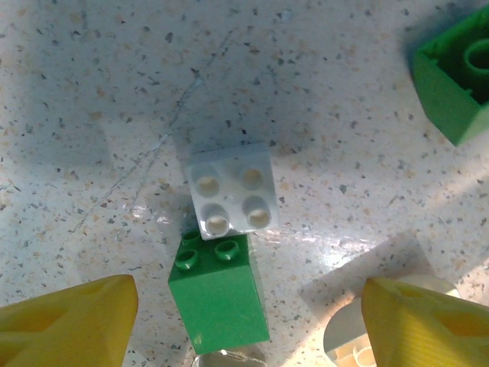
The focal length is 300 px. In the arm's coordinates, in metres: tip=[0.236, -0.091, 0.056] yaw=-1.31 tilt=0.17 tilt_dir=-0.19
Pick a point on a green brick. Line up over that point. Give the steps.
Green brick: at (218, 295)
Spot straight below the gripper: (245, 261)
Offset right in the picture ≈ -0.011 m
Offset up in the picture ≈ -0.014 m
Picture right, in the arm's axes = (cos(yaw), sin(yaw)) = (cos(-1.31), sin(-1.31)) = (0.258, -0.966)
Picture up, in the arm's axes = (-sin(yaw), cos(yaw)) = (0.966, 0.258)
Move = offset right × picture right + offset up × picture up = -0.011 × (0.258, -0.966) + (-0.014) × (0.966, 0.258) = (-0.016, 0.007) m
Target = tip + move = (0.236, -0.091) + (-0.016, 0.007) = (0.220, -0.084) m
Distance to move = √((-0.016)² + 0.007²) = 0.017 m
Lined up already (within 0.02 m)? 0.017 < 0.02, so yes
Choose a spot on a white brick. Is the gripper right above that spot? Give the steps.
White brick: at (231, 189)
Spot straight below the gripper: (245, 261)
Offset right in the picture ≈ -0.005 m
Offset up in the picture ≈ 0.025 m
Picture right, in the arm's axes = (cos(yaw), sin(yaw)) = (cos(-1.31), sin(-1.31)) = (0.258, -0.966)
Picture up, in the arm's axes = (-sin(yaw), cos(yaw)) = (0.966, 0.258)
Move = offset right × picture right + offset up × picture up = -0.005 × (0.258, -0.966) + 0.025 × (0.966, 0.258) = (0.023, 0.011) m
Target = tip + move = (0.236, -0.091) + (0.023, 0.011) = (0.259, -0.080) m
Distance to move = √(0.023² + 0.011²) = 0.025 m
Lined up (within 0.02 m)? 0.025 ≥ 0.02, so no
